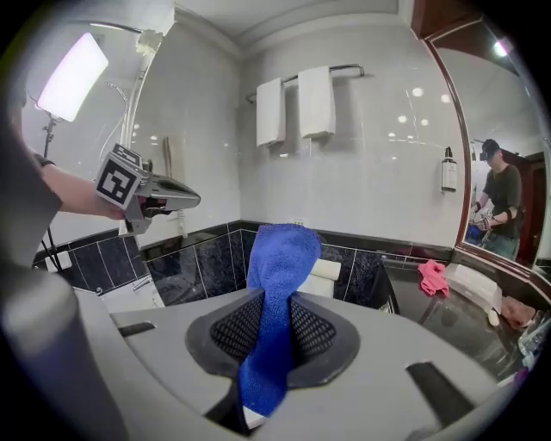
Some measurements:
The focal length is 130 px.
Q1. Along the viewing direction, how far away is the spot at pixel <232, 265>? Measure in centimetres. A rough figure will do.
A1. Somewhere near 82 cm.

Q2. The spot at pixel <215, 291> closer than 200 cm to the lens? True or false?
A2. true

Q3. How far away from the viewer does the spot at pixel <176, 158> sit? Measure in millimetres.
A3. 401 mm, roughly.

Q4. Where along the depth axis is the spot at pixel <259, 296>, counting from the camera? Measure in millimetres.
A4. It's about 92 mm away.

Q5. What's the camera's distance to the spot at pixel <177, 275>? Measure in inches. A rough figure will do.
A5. Around 20 in.

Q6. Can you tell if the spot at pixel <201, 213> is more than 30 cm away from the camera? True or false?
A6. true

